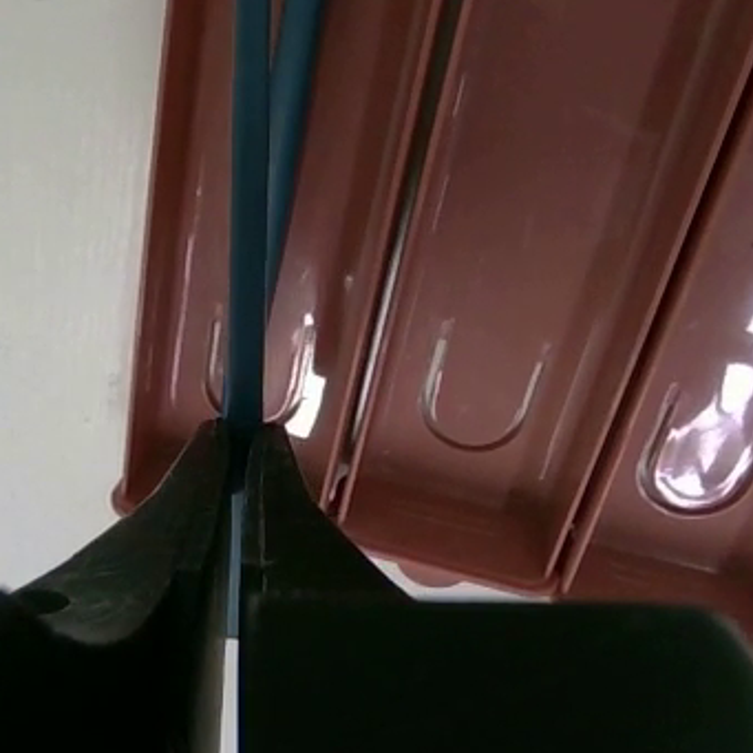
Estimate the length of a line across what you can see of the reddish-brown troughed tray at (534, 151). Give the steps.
Physical size: about 5.1 cm
Endpoints: (439, 114), (692, 212)
Size in pixels = sqrt((692 - 439)^2 + (212 - 114)^2) = 271 px
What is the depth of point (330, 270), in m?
0.18
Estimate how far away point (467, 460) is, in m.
0.20
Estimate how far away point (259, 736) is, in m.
0.03
